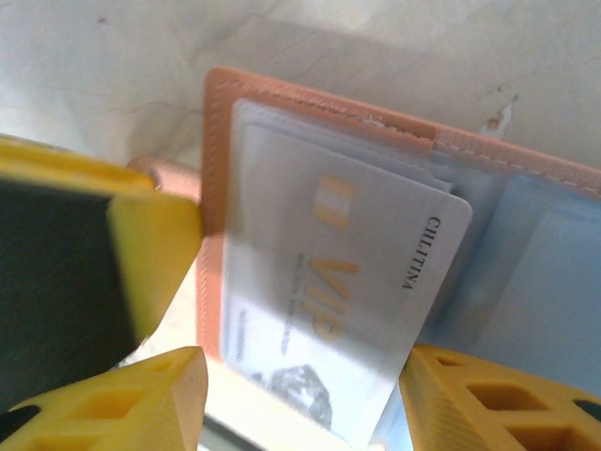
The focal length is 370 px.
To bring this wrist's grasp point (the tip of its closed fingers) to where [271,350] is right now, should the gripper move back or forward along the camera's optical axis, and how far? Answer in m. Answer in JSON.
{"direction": "forward", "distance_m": 0.022}

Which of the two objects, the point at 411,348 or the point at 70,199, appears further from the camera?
the point at 411,348

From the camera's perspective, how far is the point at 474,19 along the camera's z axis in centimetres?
8.2

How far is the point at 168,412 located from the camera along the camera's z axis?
70mm

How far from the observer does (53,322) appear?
7.1 centimetres

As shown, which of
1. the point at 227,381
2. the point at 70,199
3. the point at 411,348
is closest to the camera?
the point at 70,199

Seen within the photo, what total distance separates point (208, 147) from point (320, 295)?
0.172 feet

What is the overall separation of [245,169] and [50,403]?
0.066 metres

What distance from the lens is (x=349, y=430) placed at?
10.9 centimetres

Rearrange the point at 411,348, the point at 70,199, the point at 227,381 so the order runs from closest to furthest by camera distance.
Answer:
the point at 70,199
the point at 411,348
the point at 227,381

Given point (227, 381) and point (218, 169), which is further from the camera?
point (227, 381)

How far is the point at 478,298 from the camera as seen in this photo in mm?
95

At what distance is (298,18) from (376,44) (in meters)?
0.024

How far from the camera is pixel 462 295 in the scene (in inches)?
3.80

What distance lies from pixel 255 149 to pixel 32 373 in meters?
0.069

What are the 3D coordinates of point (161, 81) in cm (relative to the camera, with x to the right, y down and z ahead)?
(-4.8, -5.2, 13.0)

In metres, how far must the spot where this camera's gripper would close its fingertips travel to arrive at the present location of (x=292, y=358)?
0.019

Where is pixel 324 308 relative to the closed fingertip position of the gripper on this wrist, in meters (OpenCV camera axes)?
(0.006, -0.013, 0.007)

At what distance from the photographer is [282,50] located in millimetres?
105

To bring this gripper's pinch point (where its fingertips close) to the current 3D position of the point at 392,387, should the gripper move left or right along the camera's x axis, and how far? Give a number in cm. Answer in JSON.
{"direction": "right", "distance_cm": 2.4}

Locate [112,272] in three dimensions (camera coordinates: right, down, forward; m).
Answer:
(-0.038, 0.010, 0.076)

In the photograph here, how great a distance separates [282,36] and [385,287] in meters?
0.075

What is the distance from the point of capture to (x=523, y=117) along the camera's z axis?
8.3cm

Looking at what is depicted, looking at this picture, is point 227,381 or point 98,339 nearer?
point 98,339

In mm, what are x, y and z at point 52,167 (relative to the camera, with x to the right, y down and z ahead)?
(-81, -20, 121)

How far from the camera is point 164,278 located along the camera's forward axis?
0.090 m

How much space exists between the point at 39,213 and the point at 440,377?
8.1 cm
